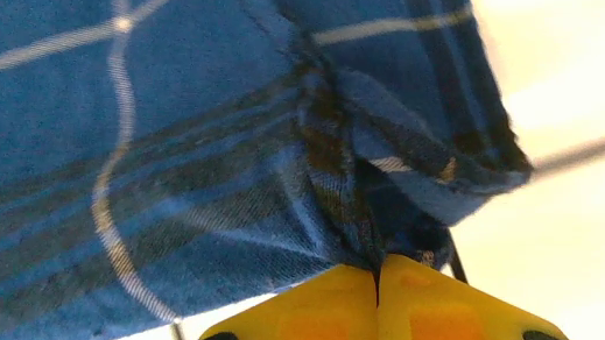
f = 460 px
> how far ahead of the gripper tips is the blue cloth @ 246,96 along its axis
6.3 centimeters more.
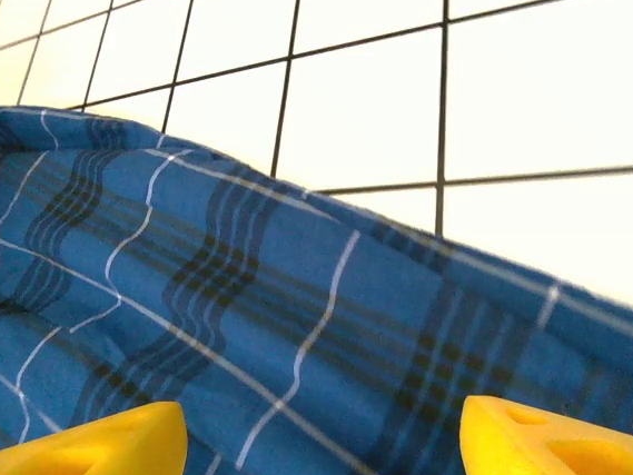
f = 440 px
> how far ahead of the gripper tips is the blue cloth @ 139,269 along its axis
16.0 centimeters more.
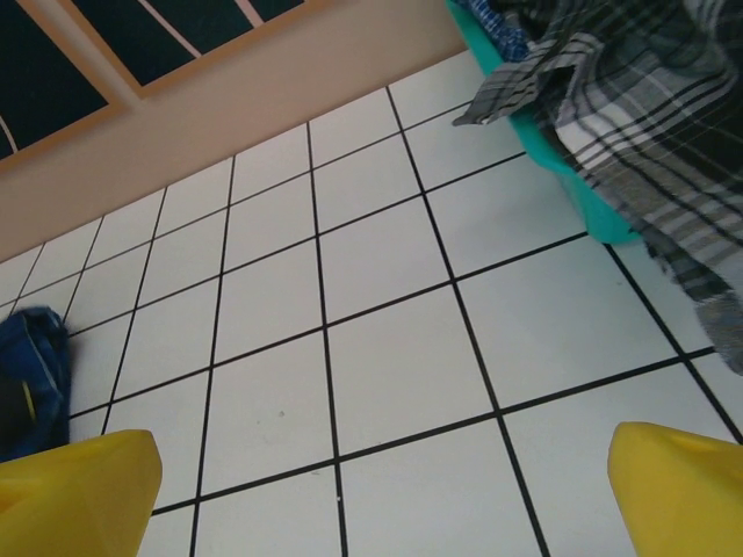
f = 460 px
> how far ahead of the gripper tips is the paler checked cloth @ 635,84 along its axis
14.0 centimeters more.
